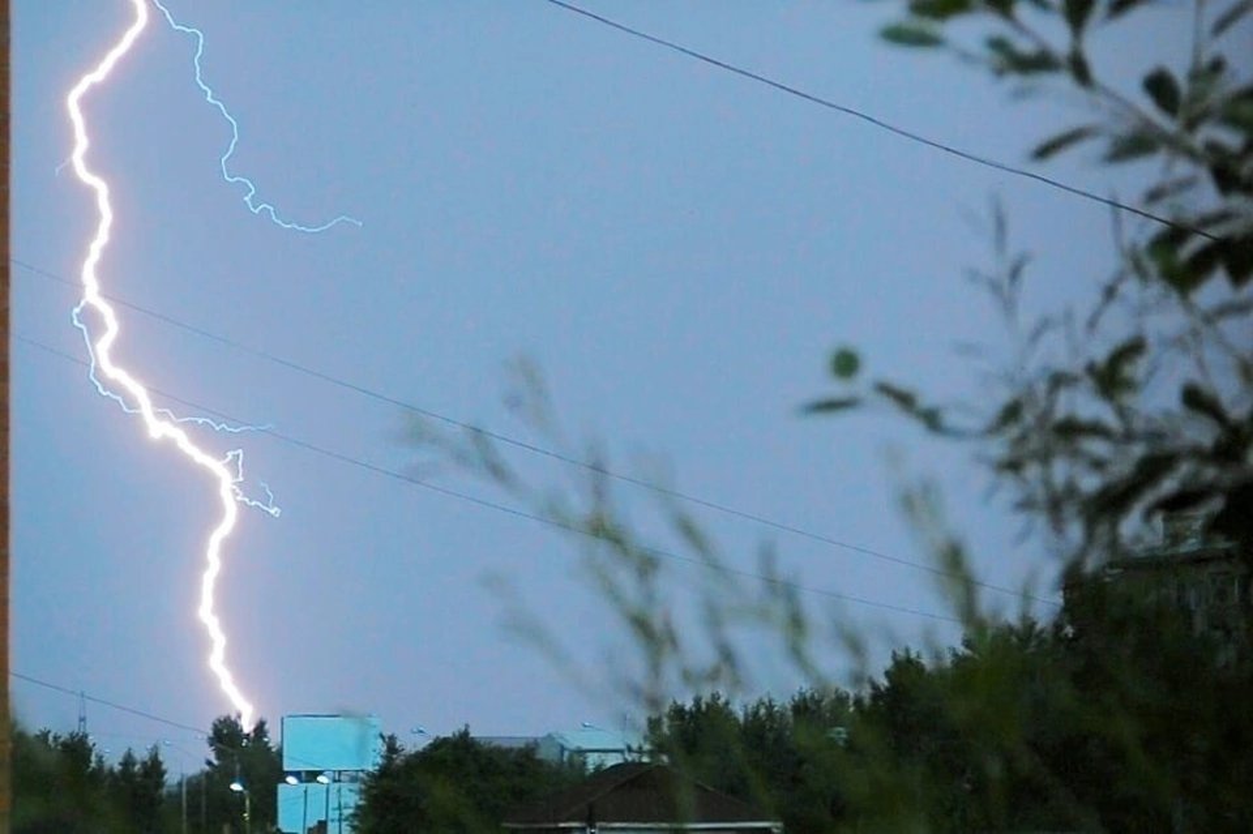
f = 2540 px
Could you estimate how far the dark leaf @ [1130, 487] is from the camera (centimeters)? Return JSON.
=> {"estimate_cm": 141.2}
